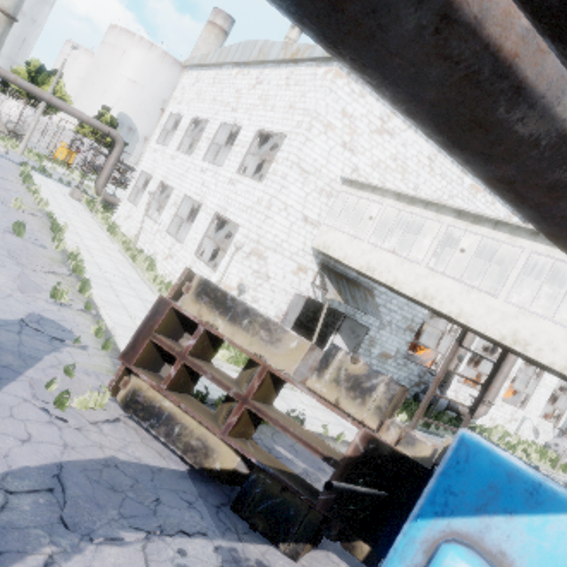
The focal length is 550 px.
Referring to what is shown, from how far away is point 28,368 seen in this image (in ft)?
34.1

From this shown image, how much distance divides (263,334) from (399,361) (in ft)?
59.8

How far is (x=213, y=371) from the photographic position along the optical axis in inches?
384

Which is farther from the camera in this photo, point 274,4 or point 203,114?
point 203,114

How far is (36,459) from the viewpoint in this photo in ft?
25.5

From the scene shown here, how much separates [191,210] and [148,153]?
486cm

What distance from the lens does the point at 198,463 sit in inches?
366

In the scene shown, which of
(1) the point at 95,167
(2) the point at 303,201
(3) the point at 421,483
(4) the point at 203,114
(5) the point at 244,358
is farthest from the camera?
(1) the point at 95,167

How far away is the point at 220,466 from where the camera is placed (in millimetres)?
9280

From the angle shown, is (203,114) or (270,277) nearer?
(270,277)

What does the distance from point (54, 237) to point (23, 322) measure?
10410mm

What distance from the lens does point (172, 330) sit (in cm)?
1058

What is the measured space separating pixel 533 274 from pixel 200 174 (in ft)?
54.1

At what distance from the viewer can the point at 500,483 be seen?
5498 mm

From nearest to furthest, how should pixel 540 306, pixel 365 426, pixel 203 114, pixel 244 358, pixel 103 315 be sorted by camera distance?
pixel 365 426
pixel 103 315
pixel 244 358
pixel 540 306
pixel 203 114

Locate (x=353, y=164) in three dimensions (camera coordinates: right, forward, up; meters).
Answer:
(2.86, 22.01, 4.77)

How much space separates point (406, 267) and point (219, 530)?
1132 centimetres

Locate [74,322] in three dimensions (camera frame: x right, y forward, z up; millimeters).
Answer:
(-5098, 14109, -977)

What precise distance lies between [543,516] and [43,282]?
47.5ft

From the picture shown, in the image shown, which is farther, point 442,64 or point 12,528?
point 12,528

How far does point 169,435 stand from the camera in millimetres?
9658

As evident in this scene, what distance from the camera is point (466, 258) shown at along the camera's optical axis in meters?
26.5

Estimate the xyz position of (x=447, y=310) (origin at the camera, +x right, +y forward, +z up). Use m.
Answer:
(4.76, 15.45, -0.78)
